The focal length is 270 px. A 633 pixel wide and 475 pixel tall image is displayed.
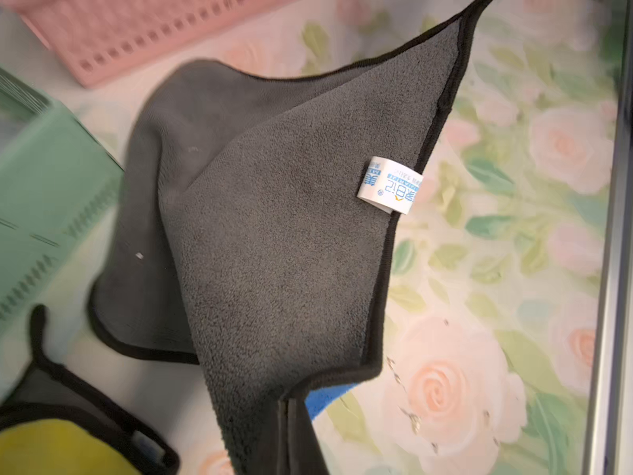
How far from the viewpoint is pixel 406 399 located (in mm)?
213

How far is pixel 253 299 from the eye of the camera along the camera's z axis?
0.138 meters

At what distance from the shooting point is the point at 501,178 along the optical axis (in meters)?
0.285

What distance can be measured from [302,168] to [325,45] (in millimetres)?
218

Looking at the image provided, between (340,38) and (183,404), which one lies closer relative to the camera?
(183,404)

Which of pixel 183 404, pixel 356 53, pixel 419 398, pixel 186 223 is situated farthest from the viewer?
pixel 356 53

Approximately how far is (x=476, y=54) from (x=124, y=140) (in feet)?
1.300

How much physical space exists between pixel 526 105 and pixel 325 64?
22.1 centimetres

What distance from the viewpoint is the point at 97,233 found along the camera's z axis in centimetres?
22.3

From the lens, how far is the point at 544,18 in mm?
361

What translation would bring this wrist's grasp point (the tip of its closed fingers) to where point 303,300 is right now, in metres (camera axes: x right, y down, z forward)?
(0.003, -0.023, 0.049)

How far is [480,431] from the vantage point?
21.2 cm

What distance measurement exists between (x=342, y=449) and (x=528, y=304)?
19.4 centimetres

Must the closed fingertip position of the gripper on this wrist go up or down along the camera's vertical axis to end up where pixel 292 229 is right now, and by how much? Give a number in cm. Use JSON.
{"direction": "up", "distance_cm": 5.8}

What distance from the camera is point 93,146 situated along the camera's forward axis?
0.188 m

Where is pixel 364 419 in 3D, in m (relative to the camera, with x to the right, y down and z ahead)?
(0.036, 0.132, 0.204)

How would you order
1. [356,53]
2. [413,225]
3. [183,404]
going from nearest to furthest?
[183,404] → [413,225] → [356,53]

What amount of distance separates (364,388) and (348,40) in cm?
34.4

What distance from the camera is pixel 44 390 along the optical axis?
7.11 inches

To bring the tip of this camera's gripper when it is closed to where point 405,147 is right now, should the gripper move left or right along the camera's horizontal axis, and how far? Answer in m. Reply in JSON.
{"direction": "right", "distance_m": 0.065}

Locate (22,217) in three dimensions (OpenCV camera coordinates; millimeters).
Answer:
(-205, -13, 164)

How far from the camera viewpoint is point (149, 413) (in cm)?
18.8

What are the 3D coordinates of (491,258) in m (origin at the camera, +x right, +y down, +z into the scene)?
(0.156, 0.019, 0.258)

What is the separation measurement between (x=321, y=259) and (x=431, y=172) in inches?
7.19

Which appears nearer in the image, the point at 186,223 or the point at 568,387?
the point at 186,223

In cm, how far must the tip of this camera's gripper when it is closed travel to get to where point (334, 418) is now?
13.6

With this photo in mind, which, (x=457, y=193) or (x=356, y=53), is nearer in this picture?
(x=457, y=193)
